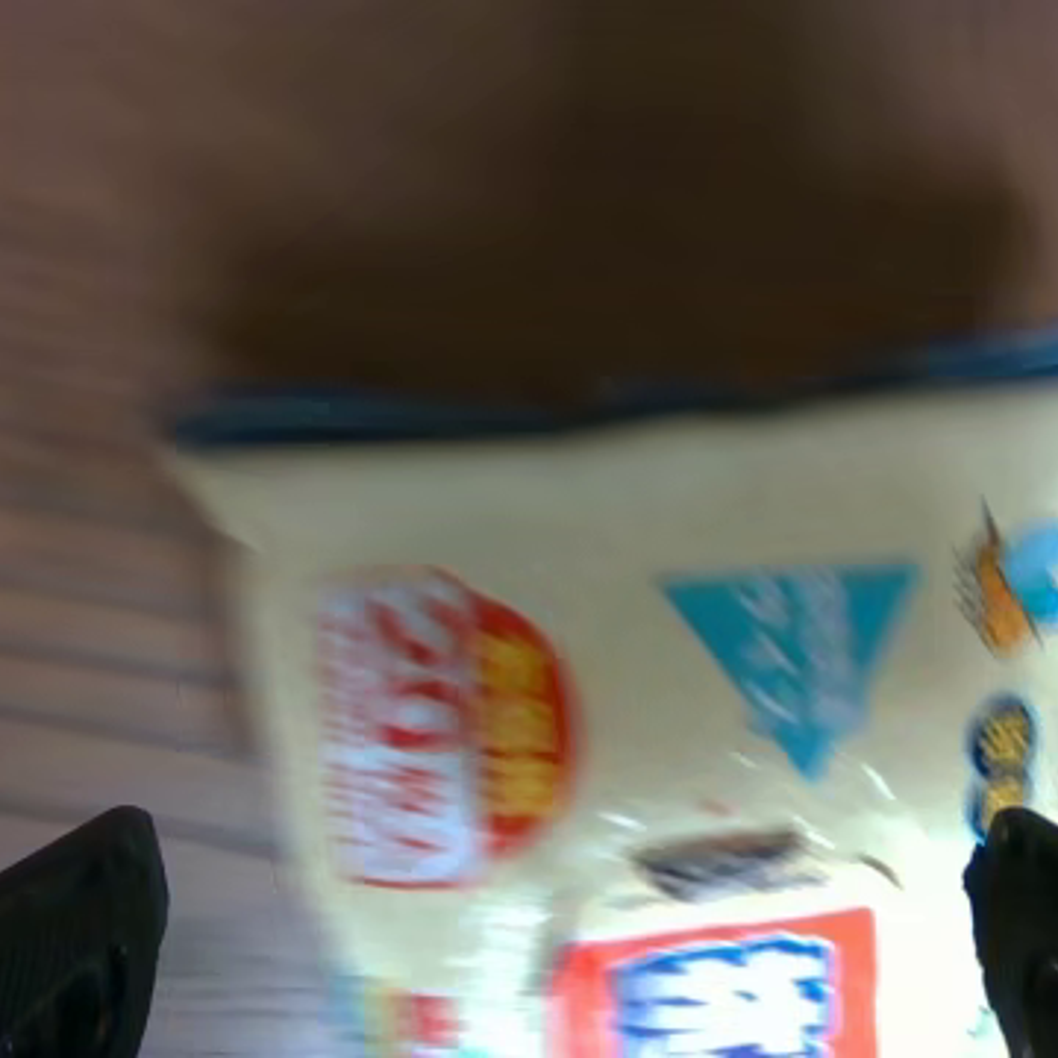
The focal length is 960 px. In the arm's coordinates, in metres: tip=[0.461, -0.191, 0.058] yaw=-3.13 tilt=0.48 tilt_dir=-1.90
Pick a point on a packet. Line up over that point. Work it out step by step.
Packet: at (665, 636)
Spot straight below the gripper: (507, 774)
Offset right in the picture: about 0.020 m
Offset up in the picture: about 0.020 m
Picture right, in the arm's axes = (cos(yaw), sin(yaw)) = (cos(-3.13), sin(-3.13)) = (-1.000, -0.012)
Picture up, in the arm's axes = (-sin(yaw), cos(yaw)) = (0.012, -1.000)
Move = offset right * picture right + offset up * picture up = 0.020 * (-1.000, -0.012) + 0.020 * (0.012, -1.000) = (-0.020, -0.020) m
Goal = tip + move = (0.461, -0.191) + (-0.020, -0.020) = (0.441, -0.211) m
Distance to move = sqrt((-0.020)^2 + (-0.020)^2) = 0.028 m
Lined up already (within 0.02 m)? 0.028 >= 0.02, so no
